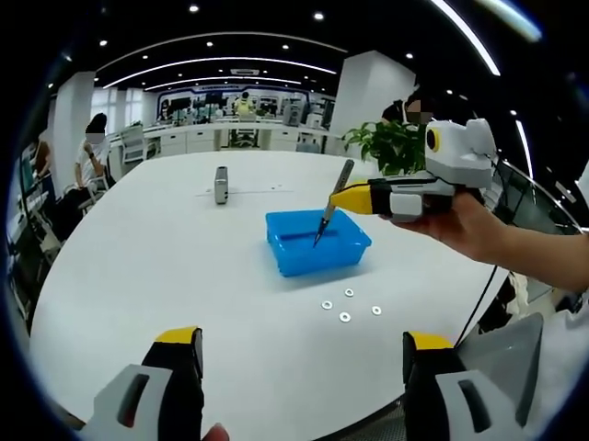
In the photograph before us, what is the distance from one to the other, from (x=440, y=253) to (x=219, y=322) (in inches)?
21.43

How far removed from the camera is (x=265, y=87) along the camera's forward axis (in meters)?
4.010

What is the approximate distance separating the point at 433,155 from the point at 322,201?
402 mm

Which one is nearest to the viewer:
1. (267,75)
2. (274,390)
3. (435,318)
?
(274,390)

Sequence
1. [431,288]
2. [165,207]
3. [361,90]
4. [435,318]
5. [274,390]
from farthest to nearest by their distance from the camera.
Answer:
[361,90], [165,207], [431,288], [435,318], [274,390]

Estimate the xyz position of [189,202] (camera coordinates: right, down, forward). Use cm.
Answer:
(-31.3, -9.5, 44.3)

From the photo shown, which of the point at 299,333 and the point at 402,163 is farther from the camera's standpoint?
the point at 402,163

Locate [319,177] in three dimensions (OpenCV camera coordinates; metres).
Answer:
(0.052, -0.236, 0.730)

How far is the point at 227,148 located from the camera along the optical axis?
4.006m

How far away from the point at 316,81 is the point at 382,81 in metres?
3.024

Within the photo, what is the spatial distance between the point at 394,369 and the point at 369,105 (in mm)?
3151

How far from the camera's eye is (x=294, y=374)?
184 mm

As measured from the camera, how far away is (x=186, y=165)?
0.679 meters

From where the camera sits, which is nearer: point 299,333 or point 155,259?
point 299,333

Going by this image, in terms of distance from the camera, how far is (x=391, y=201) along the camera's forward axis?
169mm

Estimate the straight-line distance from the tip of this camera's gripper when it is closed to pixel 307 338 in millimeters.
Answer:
131

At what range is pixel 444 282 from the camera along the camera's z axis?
1.152ft

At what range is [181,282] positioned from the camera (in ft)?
0.831

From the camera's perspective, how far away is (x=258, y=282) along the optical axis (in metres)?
0.288

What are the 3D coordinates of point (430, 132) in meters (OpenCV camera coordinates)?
(0.131, -0.112, 0.152)

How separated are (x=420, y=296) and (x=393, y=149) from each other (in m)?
0.466

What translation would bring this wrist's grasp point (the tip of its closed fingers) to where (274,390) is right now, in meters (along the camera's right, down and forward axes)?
(-0.039, 0.110, 0.049)

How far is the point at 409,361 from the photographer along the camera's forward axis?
0.071 m

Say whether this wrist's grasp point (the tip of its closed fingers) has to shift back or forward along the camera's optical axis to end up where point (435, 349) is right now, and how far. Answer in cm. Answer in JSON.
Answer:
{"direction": "back", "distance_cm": 4.7}

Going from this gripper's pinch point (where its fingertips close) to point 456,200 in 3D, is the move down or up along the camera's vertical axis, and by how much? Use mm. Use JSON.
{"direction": "up", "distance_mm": 95}

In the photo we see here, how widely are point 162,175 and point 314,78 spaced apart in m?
5.493

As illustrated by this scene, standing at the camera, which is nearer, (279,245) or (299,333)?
(299,333)
